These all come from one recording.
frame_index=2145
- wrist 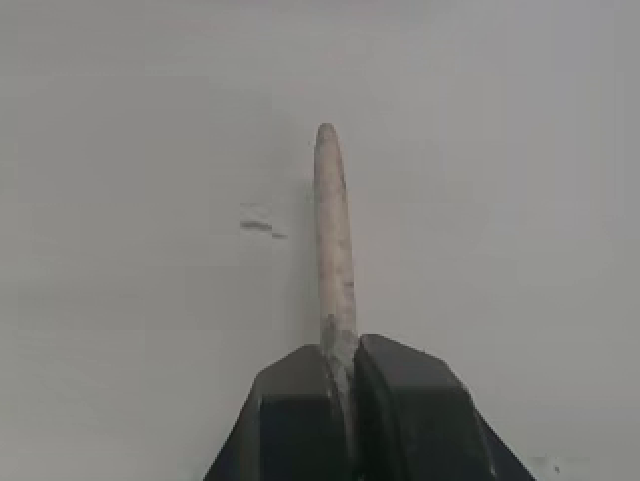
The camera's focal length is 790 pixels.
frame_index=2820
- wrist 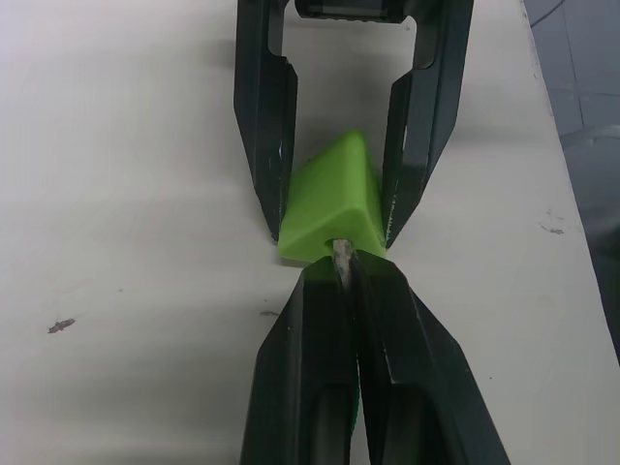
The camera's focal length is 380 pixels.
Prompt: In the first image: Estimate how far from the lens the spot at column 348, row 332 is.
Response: 0.101 m

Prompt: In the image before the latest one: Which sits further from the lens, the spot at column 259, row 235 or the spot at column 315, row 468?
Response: the spot at column 259, row 235

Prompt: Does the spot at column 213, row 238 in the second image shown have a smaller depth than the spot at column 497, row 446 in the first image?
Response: no

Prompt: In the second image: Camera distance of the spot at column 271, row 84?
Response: 0.099 m

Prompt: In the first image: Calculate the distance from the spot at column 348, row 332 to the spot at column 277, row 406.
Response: 0.028 m

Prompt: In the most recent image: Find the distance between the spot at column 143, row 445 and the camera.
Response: 0.097 m

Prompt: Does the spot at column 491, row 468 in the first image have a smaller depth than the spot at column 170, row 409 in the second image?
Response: yes

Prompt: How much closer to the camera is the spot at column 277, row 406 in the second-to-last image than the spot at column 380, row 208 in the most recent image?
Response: 0.037 m

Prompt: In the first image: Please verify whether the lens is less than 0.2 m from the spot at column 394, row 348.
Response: yes

